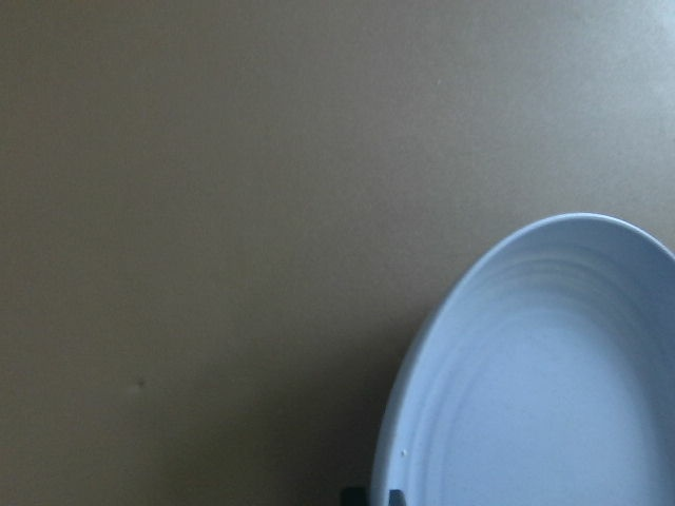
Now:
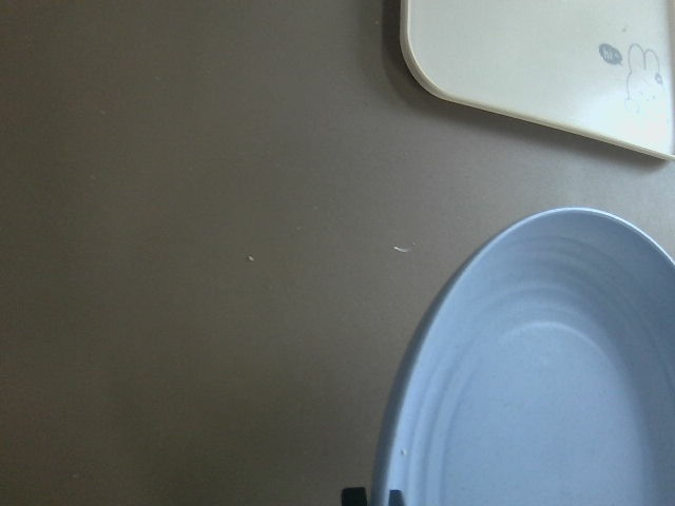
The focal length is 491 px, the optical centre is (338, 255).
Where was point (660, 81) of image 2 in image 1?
out of view
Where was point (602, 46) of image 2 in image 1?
out of view
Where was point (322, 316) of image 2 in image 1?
out of view
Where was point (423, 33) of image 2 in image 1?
out of view
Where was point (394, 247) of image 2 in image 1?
out of view
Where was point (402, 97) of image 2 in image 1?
out of view
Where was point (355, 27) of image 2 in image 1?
out of view
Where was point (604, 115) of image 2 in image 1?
out of view
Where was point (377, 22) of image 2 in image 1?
out of view
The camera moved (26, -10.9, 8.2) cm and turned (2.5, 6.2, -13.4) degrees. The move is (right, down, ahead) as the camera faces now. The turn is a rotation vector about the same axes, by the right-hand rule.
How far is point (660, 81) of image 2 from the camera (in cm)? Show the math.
Same point in image 1: out of view, so can't triangulate
Depth by eye ≈ 43.4 cm
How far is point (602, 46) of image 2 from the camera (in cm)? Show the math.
Same point in image 1: out of view, so can't triangulate
Depth by eye ≈ 39.9 cm
